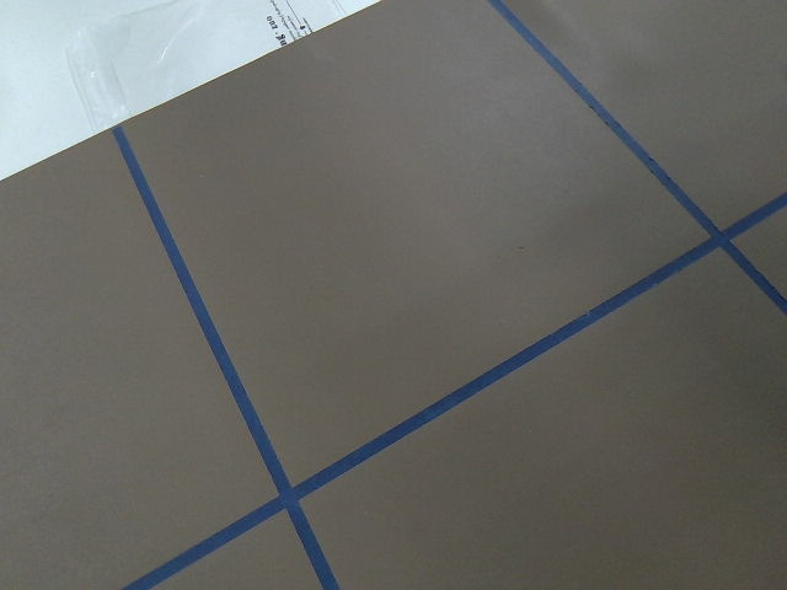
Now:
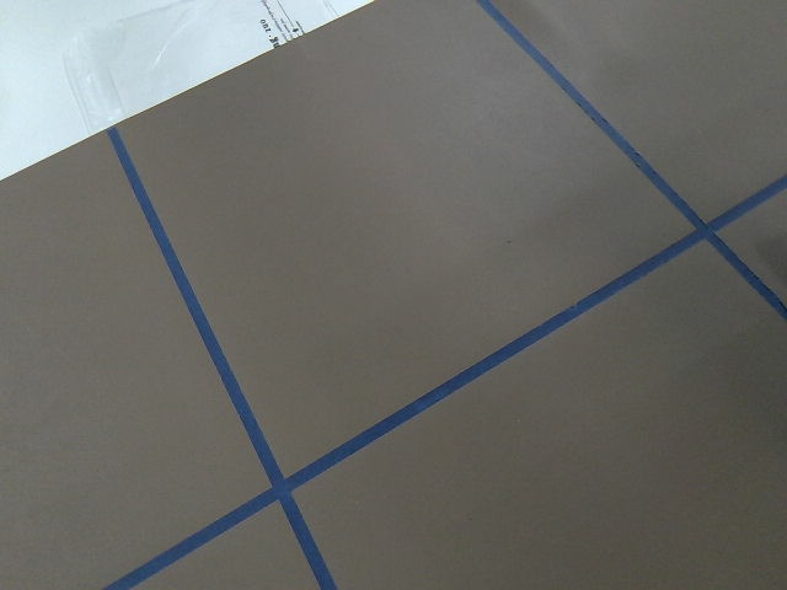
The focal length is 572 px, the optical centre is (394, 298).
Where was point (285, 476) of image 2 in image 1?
[293, 484]
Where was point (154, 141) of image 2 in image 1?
[159, 141]
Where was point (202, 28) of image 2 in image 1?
[207, 25]
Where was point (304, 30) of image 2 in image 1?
[311, 28]
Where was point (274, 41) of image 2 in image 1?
[281, 38]
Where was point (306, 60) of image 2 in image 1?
[315, 60]
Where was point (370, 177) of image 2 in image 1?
[379, 180]
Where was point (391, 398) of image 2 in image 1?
[400, 407]
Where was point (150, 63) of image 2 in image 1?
[155, 59]
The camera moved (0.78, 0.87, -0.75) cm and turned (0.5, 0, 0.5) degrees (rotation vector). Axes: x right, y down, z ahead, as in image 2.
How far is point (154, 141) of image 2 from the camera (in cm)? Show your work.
Match in image 1: (159, 141)
Lens distortion: small
Without the rotation = (159, 141) rotated by (-0.5, 0, -0.5) degrees = (158, 148)
Disparity in y = 148 − 141 = 7 px, too small to triangulate
Estimated depth ≈ 56.2 cm
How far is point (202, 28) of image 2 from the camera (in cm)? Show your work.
Match in image 1: (207, 25)
Lens distortion: small
Without the rotation = (207, 25) rotated by (-0.5, 0, -0.5) degrees = (205, 33)
Disparity in y = 33 − 28 = 5 px, too small to triangulate
Estimated depth ≈ 75.7 cm
